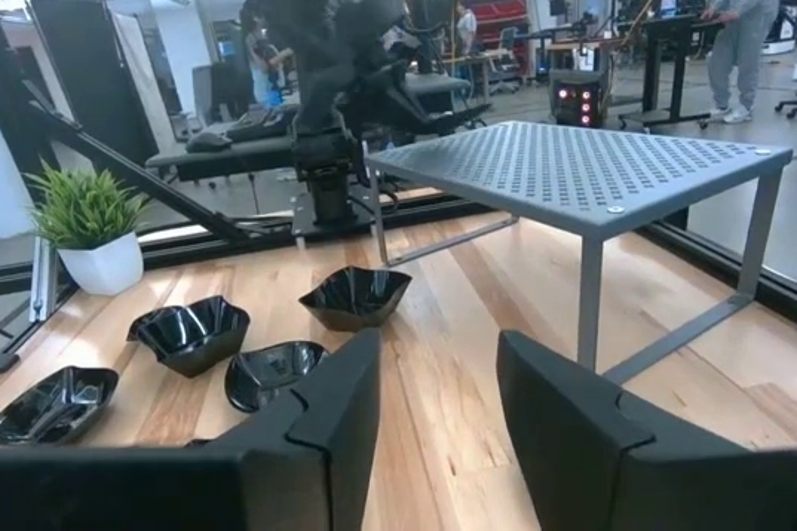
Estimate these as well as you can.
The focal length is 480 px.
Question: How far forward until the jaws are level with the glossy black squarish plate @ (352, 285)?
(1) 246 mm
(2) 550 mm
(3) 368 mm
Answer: 3

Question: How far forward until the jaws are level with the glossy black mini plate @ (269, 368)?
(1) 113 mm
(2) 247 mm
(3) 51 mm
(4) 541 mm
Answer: 2

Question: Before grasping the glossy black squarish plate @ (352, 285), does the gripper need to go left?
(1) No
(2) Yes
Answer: 2

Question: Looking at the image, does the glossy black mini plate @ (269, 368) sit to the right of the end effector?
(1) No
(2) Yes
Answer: 1

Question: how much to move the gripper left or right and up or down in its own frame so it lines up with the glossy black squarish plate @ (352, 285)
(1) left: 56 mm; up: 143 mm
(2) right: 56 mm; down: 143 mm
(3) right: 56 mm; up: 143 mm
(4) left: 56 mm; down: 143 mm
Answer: 4

